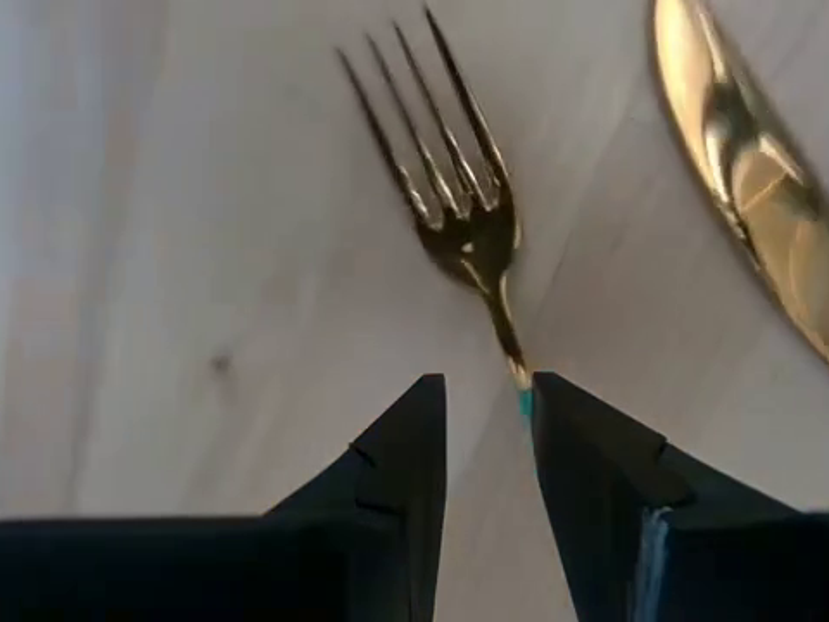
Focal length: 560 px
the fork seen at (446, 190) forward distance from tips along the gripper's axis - 2.3 cm
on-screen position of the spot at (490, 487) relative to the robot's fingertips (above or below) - below
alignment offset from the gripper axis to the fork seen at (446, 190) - 0.8 cm to the left, 3.7 cm up
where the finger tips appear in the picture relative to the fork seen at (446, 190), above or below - below
